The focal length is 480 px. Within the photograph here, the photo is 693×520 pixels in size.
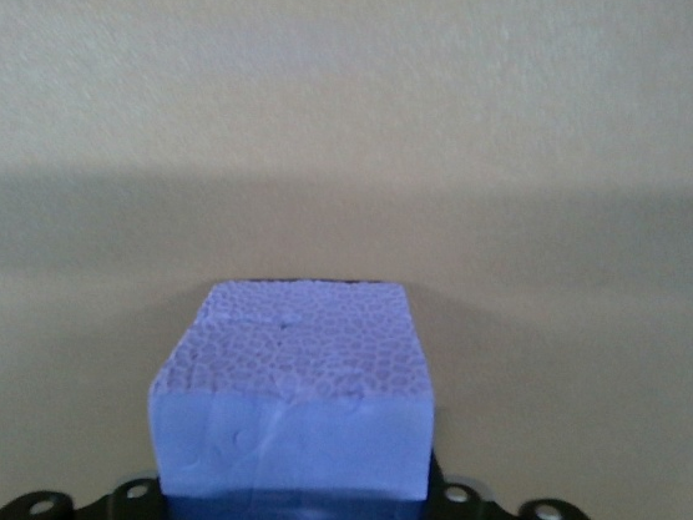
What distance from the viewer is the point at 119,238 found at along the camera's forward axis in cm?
14.9

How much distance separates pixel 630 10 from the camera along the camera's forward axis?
0.13m

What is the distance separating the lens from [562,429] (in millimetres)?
163

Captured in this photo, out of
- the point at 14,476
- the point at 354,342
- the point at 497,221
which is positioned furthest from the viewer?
the point at 14,476

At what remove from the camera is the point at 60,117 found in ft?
0.46

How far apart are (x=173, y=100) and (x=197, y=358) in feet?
0.25

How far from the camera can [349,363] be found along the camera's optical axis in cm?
11.0

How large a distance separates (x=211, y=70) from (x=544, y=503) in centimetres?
13.9

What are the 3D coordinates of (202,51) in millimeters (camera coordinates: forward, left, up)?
(136, 40, 58)

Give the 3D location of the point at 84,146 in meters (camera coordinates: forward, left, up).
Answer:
(0.143, 0.078, 0.034)

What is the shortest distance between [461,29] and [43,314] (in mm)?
156

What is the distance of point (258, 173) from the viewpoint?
5.65 inches

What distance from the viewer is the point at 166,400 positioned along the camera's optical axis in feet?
0.32

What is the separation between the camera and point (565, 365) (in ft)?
0.52

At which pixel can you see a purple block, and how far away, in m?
(292, 373), 0.105 m

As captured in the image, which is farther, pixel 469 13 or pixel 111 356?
pixel 111 356

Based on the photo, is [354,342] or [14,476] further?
[14,476]

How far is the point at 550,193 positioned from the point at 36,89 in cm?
15.3
